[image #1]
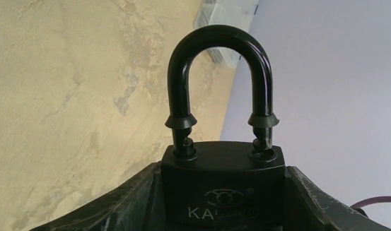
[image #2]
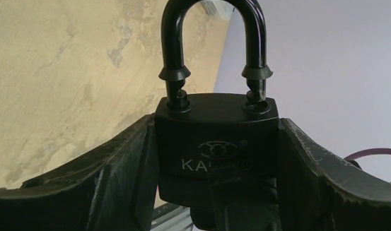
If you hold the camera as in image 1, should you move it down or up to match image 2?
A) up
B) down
B
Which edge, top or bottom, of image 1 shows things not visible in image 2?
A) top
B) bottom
A
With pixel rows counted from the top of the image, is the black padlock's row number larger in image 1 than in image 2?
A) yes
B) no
A
